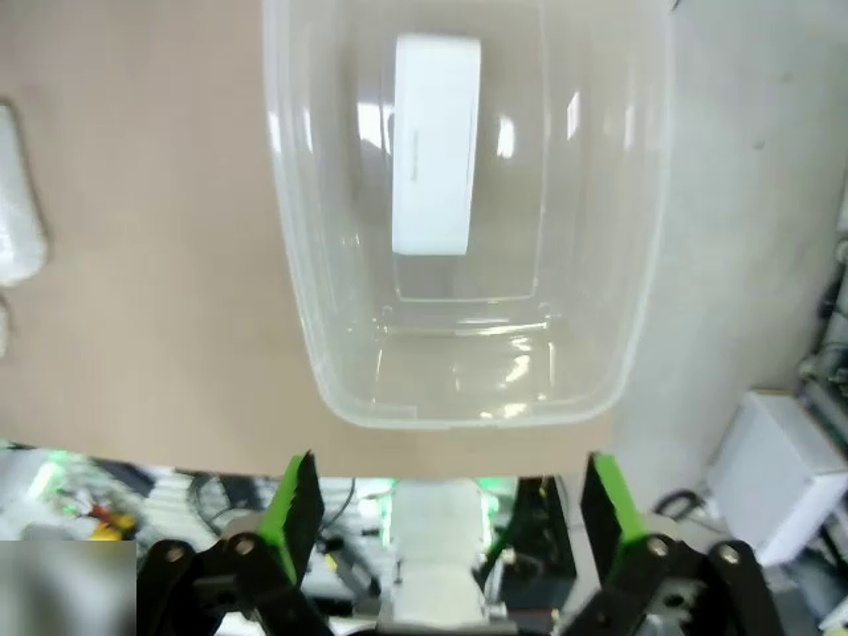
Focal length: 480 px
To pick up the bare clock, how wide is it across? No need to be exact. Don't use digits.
Five centimetres

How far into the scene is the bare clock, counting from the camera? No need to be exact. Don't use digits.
Twenty-six centimetres

